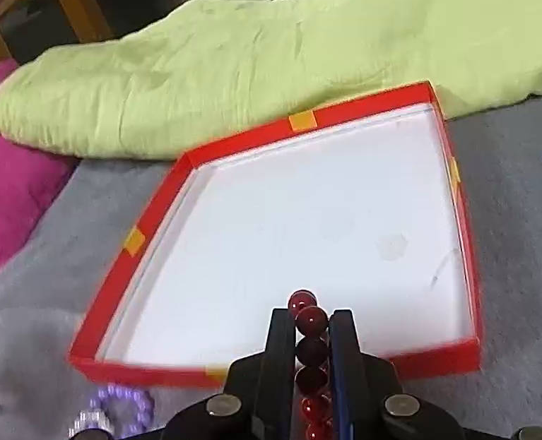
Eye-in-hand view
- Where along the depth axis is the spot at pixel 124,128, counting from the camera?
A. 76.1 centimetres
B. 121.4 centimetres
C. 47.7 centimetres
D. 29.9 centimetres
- C.
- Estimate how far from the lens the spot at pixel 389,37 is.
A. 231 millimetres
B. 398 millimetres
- B.
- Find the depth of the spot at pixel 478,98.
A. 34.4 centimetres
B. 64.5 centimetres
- A.
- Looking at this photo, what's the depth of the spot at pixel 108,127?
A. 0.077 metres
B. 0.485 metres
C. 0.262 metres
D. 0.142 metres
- B.
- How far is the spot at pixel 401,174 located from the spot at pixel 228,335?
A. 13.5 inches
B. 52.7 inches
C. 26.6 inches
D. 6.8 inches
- D.
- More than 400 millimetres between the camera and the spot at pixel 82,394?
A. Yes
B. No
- B.
